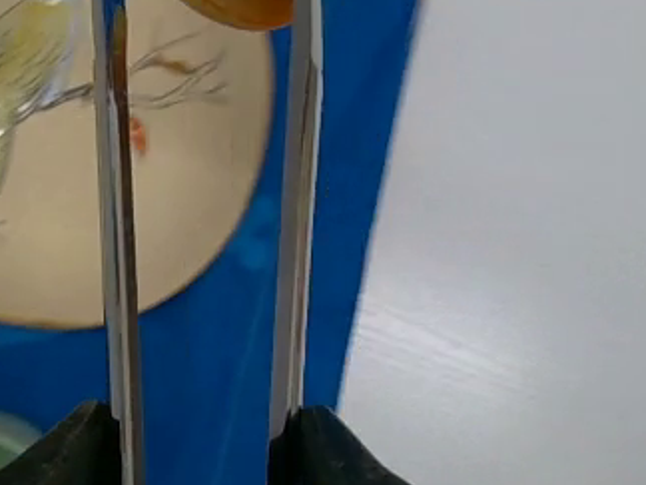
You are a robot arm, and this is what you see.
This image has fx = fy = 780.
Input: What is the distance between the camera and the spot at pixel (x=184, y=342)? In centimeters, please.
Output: The depth is 35.1 cm.
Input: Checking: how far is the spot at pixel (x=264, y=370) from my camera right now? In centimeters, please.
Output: The camera is 36.2 cm from the spot at pixel (x=264, y=370).
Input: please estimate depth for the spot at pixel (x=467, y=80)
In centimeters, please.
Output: The camera is 41.1 cm from the spot at pixel (x=467, y=80).
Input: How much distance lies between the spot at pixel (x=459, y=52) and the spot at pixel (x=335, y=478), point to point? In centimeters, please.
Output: Close to 33.8 cm.
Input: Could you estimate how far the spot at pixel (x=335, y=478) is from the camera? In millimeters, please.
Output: Around 103 mm.
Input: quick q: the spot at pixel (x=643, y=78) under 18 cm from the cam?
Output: No
